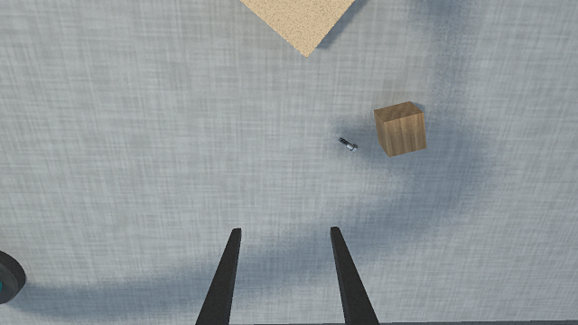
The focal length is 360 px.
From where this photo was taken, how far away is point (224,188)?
Roughly 463 mm
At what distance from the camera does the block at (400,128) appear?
Roughly 391 mm
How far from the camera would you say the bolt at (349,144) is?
Roughly 436 mm
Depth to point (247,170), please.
Roughly 453 mm
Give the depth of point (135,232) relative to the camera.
Roughly 487 mm
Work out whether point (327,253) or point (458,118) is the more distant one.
Point (327,253)
